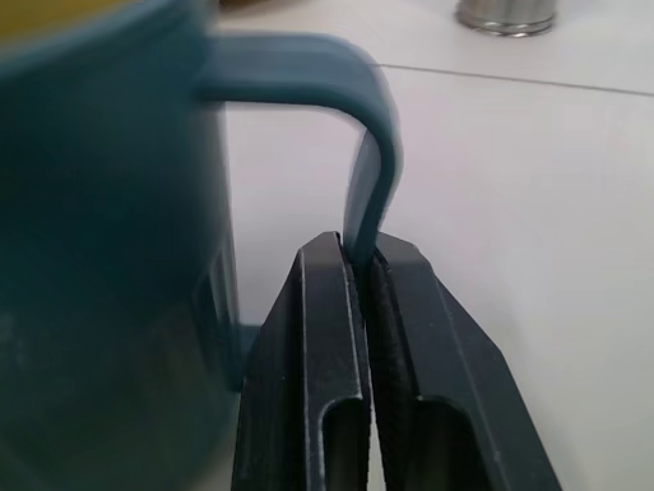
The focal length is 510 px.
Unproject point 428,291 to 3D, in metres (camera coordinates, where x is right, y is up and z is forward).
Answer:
(0.014, -0.006, 0.071)

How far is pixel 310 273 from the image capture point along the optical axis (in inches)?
2.92

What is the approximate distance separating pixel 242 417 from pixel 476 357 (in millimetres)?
30

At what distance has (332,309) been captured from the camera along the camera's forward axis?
68 mm

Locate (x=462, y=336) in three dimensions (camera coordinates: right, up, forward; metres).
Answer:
(0.017, -0.012, 0.066)

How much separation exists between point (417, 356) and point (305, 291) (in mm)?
18

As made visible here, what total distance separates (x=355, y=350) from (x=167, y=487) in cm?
6.3

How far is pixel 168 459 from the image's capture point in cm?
9.5

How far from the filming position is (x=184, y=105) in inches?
2.51

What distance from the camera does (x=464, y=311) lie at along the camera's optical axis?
0.070 metres

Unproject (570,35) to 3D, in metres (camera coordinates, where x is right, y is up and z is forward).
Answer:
(0.149, 0.129, 0.309)

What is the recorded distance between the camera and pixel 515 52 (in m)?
0.287

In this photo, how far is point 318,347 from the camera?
0.063m

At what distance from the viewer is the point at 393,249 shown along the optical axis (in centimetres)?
7.9

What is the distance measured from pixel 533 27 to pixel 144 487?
1.028ft

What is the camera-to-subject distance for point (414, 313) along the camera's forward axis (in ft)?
0.221

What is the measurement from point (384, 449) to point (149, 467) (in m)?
0.048
